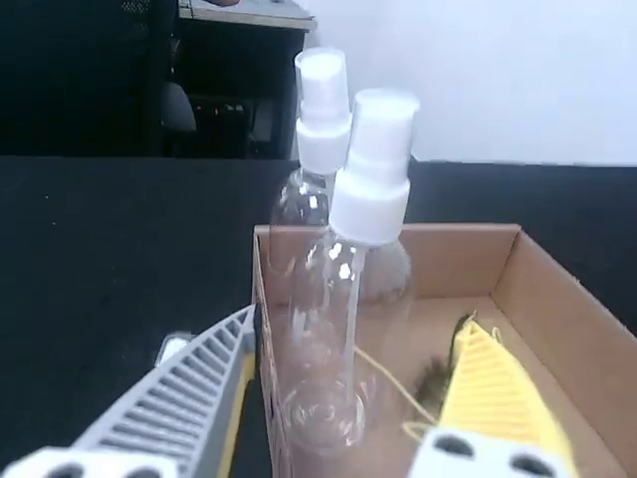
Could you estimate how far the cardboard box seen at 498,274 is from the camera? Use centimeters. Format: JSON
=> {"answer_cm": 27.5}
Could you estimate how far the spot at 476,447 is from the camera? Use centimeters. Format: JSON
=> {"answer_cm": 7.3}
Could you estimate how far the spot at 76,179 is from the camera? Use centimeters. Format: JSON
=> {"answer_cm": 35.9}
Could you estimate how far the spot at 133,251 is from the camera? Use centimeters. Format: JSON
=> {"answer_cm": 29.4}
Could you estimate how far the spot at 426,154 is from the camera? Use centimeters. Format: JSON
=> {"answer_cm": 116.9}
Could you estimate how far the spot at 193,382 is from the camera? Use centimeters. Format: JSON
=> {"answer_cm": 9.4}
